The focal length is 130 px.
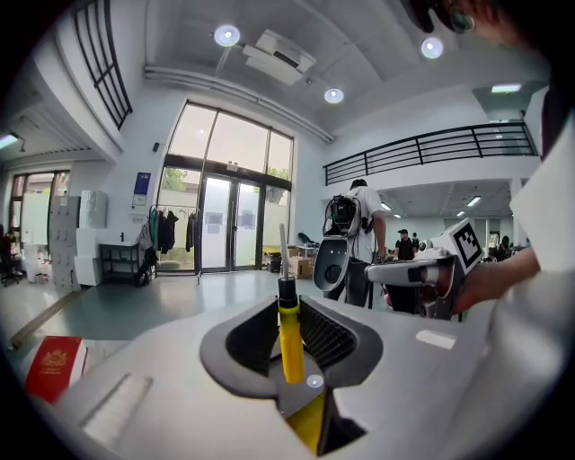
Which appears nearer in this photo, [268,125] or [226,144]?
[226,144]

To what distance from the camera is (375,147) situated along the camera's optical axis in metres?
3.09

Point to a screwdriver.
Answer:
(290, 341)

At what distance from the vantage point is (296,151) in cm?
413.8

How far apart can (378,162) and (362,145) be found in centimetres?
80.8

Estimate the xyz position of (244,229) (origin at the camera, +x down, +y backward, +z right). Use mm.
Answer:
(24, -3510, -1117)

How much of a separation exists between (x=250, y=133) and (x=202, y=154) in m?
1.60

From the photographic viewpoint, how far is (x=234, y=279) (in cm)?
282.7

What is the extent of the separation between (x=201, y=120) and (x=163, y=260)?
3.67m

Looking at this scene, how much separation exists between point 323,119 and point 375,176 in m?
3.29

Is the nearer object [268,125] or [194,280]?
[194,280]

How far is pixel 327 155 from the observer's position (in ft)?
15.18

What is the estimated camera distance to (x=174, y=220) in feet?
7.31

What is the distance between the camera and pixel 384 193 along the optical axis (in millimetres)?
3274

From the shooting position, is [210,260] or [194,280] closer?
[194,280]

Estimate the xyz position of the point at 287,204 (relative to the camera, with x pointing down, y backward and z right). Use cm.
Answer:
(-76.5, -420.4, 0.8)

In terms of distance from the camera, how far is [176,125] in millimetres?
2300

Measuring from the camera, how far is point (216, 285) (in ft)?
7.87
